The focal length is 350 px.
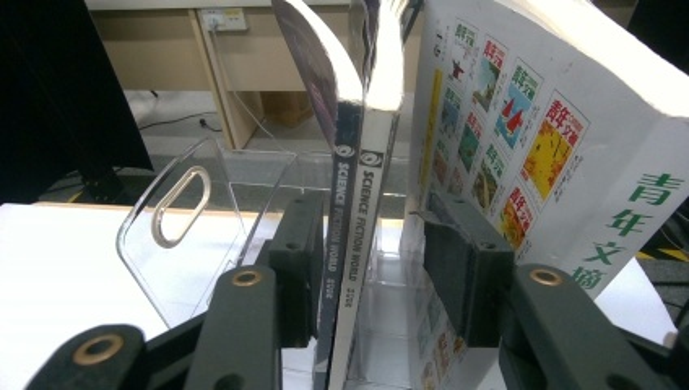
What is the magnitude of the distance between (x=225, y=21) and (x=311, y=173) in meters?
1.33

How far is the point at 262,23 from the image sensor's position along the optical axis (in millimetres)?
1398

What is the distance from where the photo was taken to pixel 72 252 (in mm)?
412

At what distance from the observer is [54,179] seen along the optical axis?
143.7 centimetres

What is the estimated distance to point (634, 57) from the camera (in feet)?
0.32

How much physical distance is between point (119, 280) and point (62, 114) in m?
1.22

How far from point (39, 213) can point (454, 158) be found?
544mm

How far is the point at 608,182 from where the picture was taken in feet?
0.29

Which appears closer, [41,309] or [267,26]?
[41,309]

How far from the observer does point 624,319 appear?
317mm

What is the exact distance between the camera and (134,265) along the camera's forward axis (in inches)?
9.42

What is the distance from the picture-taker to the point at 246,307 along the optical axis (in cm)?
5.9

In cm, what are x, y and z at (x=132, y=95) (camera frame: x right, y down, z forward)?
(-146.2, -69.4, 242.3)

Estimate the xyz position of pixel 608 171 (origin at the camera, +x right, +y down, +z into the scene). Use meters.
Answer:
(0.068, -0.006, 0.090)

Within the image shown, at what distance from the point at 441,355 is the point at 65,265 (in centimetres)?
41.7

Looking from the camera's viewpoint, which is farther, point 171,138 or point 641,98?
point 171,138

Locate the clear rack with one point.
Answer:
[182,220]

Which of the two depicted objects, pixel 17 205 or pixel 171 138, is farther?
pixel 171 138
